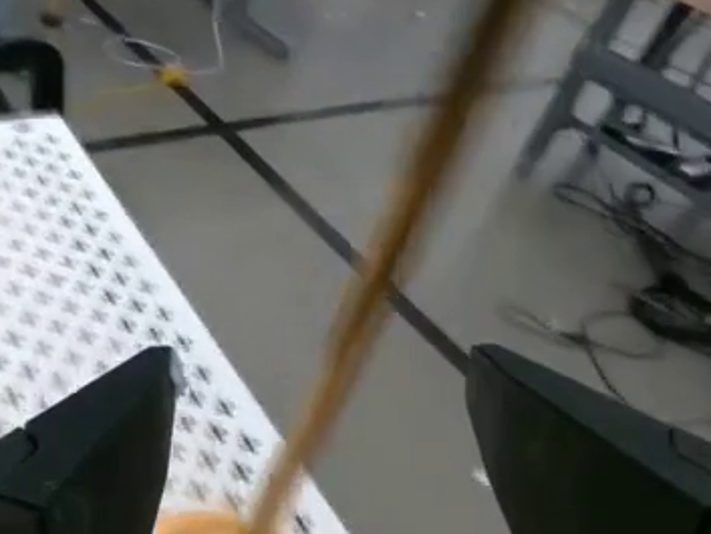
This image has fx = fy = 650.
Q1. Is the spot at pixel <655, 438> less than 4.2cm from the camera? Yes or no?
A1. no

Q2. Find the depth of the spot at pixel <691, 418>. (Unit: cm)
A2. roughly 188.3cm

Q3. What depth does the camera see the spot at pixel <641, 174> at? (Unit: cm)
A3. roughly 288.2cm

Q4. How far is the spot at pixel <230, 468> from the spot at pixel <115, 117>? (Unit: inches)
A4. roughly 84.9in

